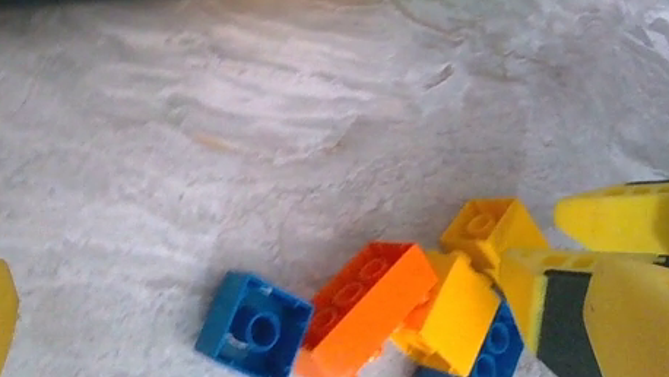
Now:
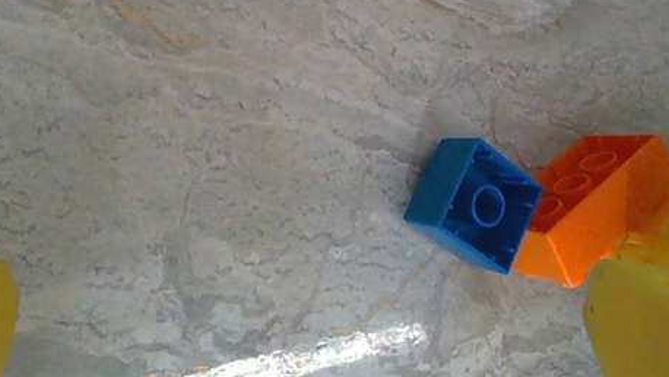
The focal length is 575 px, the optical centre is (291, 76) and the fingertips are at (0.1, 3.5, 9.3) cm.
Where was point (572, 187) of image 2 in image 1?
[347, 298]
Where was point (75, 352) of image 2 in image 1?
out of view
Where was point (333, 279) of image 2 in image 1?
out of view
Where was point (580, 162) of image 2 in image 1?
[361, 270]
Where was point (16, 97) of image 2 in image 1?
out of view
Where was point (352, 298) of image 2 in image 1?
out of view
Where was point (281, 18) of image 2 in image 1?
[69, 184]
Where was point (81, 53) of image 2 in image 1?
out of view
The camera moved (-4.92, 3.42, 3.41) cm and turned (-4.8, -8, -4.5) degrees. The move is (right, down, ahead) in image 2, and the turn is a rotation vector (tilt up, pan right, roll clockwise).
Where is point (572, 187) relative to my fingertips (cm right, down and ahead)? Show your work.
Same point in image 1: (347, 298)
Lens distortion: small
With the camera's turn undone = (347, 298) rotated by (4.8, 8, 4.5) degrees = (411, 255)
Parallax in x = 411 - 572 = -161 px
Pixels from centre = 411 - 291 = 120 px
Depth = (focal length * move right - pixels from centre * move ahead) / parallax = (575 * (-4.92) - 120 * 3.41) / (-161) = (-2829 - 409.2) / (-161) = -3238.2 / (-161) = 20.1 cm
Right of the camera = (x - centre x) * depth / focal length = (572 - 291) * 20.1 / 575 = 9.8 cm
Down from the camera = (y - centre y) * depth / focal length = (187 - 76) * 20.1 / 575 = 3.9 cm
From the fingertips = (right, down, depth) - fingertips = (9.8, 3.9, 20.1) - (0.1, 3.5, 9.3) = (9.7, 0.4, 10.8) cm
If I closed now, would that point be between the fingertips? no
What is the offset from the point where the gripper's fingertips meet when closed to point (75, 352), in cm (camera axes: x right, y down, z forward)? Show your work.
Same point in image 1: out of view, so can't triangulate
Depth by eye ~ 14.9 cm
Right of the camera = (x - centre x) * depth / focal length = (75 - 291) * 14.9 / 575 = -5.6 cm
Down from the camera = (y - centre y) * depth / focal length = (352 - 76) * 14.9 / 575 = 7.2 cm
From the fingertips = (right, down, depth) - fingertips = (-5.6, 7.2, 14.9) - (0.1, 3.5, 9.3) = (-5.7, 3.7, 5.6) cm
If I closed now, would that point be between the fingertips? no
